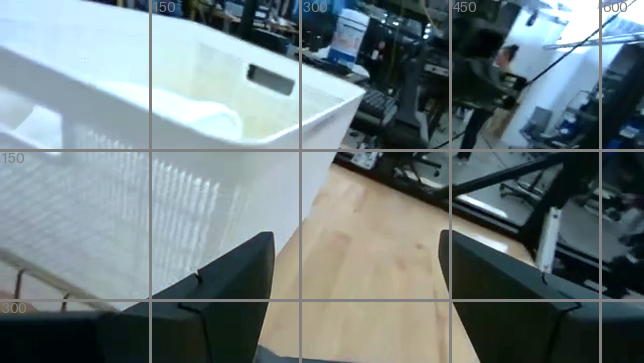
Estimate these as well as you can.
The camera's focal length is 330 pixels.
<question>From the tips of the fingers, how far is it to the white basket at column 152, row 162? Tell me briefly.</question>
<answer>The fingertips are 4.5 inches from the white basket at column 152, row 162.</answer>
